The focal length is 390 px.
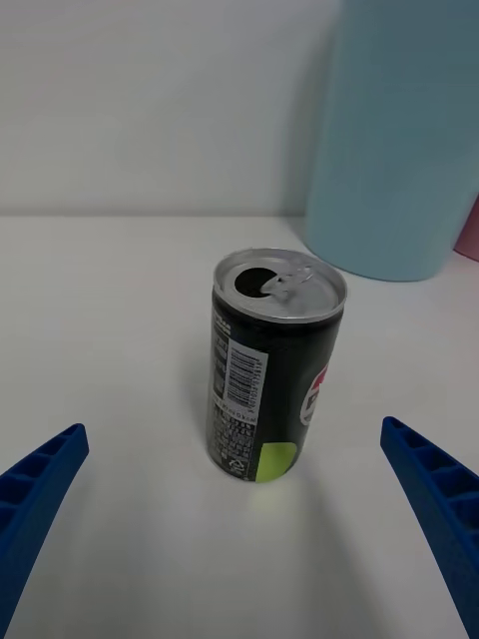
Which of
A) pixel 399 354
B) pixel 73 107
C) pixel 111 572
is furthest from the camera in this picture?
pixel 73 107

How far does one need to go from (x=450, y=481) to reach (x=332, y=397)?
12.8 centimetres

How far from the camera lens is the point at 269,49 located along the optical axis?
0.37 metres

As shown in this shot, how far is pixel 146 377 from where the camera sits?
0.25 m

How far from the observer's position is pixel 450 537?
9.6 cm

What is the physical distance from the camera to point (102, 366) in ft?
0.82

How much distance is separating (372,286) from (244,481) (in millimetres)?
234

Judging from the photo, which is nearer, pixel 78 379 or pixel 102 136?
pixel 78 379

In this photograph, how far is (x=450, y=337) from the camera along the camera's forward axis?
0.30 m

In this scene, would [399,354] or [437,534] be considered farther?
[399,354]

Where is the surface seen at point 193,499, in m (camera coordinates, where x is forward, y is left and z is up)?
(0.182, 0.021, -0.083)

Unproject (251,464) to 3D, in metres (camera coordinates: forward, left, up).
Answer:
(0.184, -0.007, -0.067)

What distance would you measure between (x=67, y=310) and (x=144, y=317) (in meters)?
0.06

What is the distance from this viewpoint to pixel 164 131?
399 millimetres

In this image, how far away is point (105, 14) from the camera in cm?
33.8

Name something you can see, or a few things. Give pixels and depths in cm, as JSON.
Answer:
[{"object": "can", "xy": [268, 368], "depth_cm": 14.6}]

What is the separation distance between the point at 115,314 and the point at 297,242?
0.695 ft

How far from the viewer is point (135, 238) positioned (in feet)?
1.32
